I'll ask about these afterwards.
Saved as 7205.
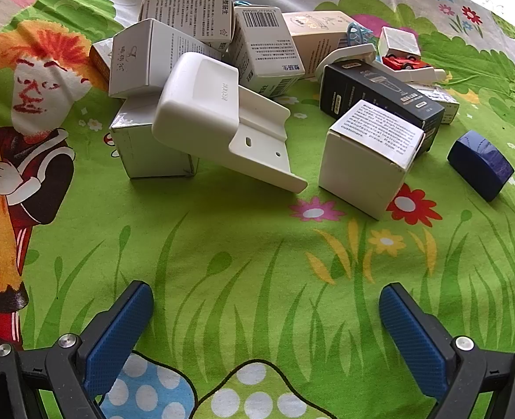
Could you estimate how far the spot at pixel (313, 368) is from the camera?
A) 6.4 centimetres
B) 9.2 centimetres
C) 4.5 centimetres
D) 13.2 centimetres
B

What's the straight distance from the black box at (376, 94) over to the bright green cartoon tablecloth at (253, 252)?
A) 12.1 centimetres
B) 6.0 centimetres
A

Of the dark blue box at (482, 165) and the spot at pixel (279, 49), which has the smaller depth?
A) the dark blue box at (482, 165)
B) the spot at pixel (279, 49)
A

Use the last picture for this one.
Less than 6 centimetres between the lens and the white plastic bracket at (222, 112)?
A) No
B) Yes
A

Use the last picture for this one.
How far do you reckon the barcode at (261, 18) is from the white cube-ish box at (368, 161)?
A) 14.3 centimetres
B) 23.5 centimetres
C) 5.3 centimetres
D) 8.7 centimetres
A

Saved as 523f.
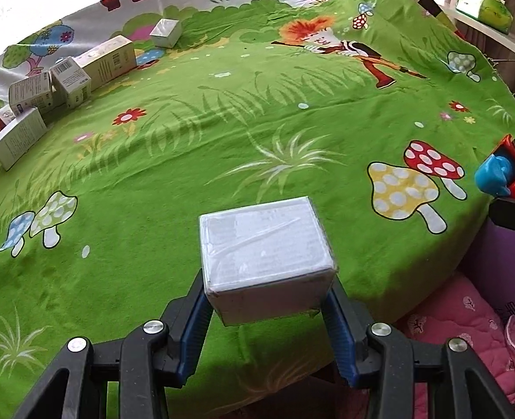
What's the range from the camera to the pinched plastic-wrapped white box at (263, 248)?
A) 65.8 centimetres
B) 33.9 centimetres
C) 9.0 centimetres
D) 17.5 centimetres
C

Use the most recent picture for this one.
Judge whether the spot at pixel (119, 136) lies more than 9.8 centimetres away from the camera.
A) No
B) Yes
B

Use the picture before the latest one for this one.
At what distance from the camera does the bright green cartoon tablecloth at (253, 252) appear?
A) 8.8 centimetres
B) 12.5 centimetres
B

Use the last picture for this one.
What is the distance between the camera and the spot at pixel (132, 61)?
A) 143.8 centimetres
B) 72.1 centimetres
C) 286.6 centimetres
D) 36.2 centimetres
D

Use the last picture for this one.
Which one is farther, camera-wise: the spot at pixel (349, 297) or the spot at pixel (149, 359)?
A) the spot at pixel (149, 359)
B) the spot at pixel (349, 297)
B

